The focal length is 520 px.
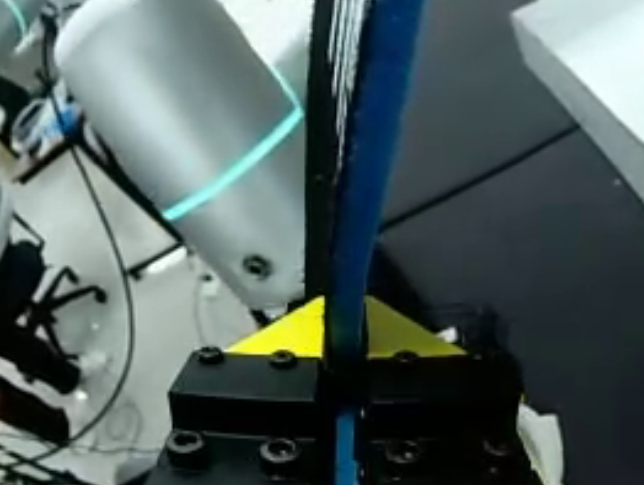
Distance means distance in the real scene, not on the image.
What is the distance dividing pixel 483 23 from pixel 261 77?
0.81 metres

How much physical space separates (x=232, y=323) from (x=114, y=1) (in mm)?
1740

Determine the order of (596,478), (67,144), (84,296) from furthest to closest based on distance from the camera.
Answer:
1. (84,296)
2. (67,144)
3. (596,478)

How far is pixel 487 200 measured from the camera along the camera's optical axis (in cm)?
67.9

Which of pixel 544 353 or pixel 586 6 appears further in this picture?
pixel 586 6

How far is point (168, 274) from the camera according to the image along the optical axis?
2.25 meters

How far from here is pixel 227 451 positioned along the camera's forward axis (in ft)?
0.27

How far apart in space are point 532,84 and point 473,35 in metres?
0.21

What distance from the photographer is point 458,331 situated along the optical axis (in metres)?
0.32

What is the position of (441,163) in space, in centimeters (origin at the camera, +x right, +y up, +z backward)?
(17.8, 11.5, -75.9)

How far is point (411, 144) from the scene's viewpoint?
2.680 ft

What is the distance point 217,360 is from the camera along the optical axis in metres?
0.09

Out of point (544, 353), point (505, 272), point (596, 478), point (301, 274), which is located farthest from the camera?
point (505, 272)

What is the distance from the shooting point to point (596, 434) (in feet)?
1.46

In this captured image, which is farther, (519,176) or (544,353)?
(519,176)

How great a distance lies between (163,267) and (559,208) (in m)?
1.98

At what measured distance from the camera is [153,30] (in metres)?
0.22

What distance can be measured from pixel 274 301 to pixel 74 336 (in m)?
2.40

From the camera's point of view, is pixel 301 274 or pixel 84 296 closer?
pixel 301 274

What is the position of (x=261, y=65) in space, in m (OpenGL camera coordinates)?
(-0.032, 0.092, -0.260)

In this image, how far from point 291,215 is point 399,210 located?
507 mm

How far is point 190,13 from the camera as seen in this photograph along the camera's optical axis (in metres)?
0.23

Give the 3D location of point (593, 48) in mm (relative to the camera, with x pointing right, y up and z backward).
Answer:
(436, 291, -707)
